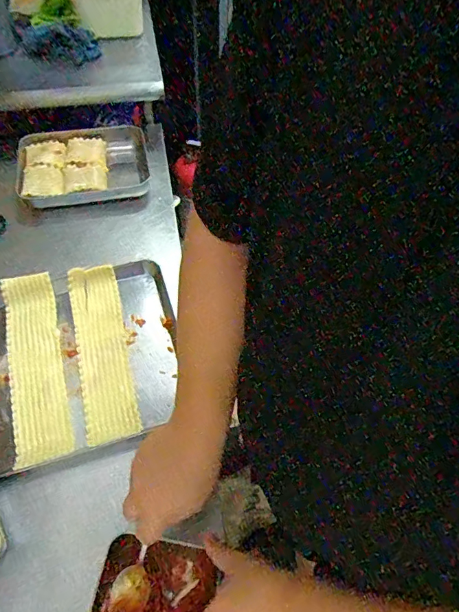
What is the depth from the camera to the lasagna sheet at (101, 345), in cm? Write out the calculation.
Edges: (94, 267), (114, 441)
Actual size across the view: about 27.7 cm
Apparent size = sqrt((114 - 94)^2 + (441 - 267)^2) = 175 px
Focal length: about 430 px
Distance = focal length * actual size / apparent size = 430 * 27.7 / 175 = 68.1 cm
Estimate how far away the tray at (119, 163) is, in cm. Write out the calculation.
Edges: (16, 175), (148, 162)
Actual size across the view: about 27.1 cm
Apparent size = sqrt((148 - 16)^2 + (175 - 162)^2) = 133 px
Distance = focal length * actual size / apparent size = 430 * 27.1 / 133 = 87.6 cm
